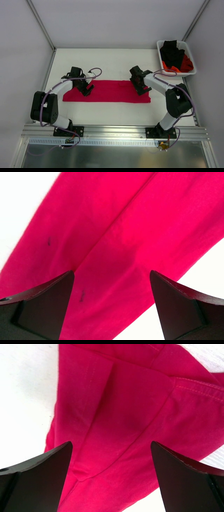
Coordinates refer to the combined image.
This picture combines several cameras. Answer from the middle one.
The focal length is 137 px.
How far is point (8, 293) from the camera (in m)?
0.190
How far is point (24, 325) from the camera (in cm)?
6.9
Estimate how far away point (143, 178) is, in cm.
14.0
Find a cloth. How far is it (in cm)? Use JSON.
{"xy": [115, 252], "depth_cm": 16.6}
